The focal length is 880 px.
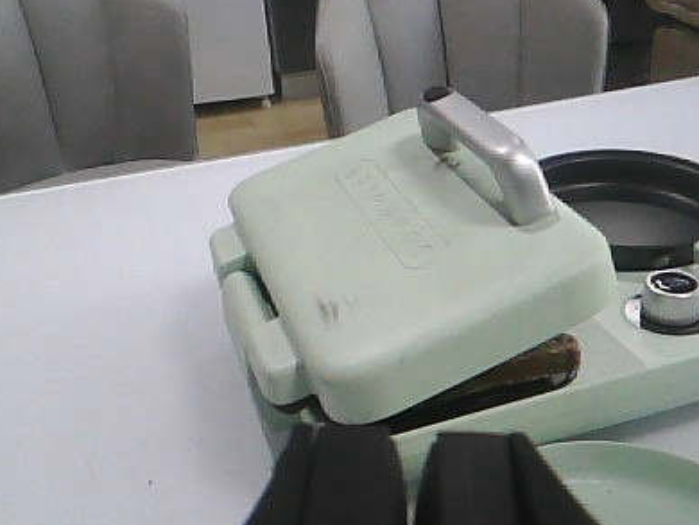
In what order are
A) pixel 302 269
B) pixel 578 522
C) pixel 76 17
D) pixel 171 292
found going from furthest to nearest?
pixel 76 17 > pixel 171 292 > pixel 302 269 > pixel 578 522

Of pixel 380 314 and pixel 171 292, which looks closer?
pixel 380 314

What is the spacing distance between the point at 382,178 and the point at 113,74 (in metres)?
1.279

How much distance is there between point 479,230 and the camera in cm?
46.1

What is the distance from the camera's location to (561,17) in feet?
4.562

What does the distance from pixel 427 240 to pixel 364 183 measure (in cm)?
8.8

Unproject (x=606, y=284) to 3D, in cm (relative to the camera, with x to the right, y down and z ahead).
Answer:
(12.7, 1.1, 42.6)

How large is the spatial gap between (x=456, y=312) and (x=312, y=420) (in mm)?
93

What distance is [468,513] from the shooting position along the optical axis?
9.7 cm

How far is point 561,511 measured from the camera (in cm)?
9.1

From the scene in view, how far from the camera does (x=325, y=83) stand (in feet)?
4.328

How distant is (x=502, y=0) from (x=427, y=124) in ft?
3.188

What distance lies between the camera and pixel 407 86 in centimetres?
144.2

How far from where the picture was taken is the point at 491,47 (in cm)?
144.7

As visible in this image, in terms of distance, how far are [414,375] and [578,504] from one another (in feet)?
1.047

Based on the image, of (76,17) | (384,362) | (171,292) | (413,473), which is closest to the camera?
(384,362)

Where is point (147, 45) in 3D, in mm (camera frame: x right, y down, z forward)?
(-366, -396, 1661)

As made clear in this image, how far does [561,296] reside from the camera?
41.7 centimetres

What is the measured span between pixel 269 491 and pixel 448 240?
1.219 ft

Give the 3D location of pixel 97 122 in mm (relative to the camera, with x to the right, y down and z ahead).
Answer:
(-475, -265, 1728)

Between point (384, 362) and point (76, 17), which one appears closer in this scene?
point (384, 362)

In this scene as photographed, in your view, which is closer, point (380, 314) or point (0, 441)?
point (380, 314)

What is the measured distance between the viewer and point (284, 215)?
542 mm
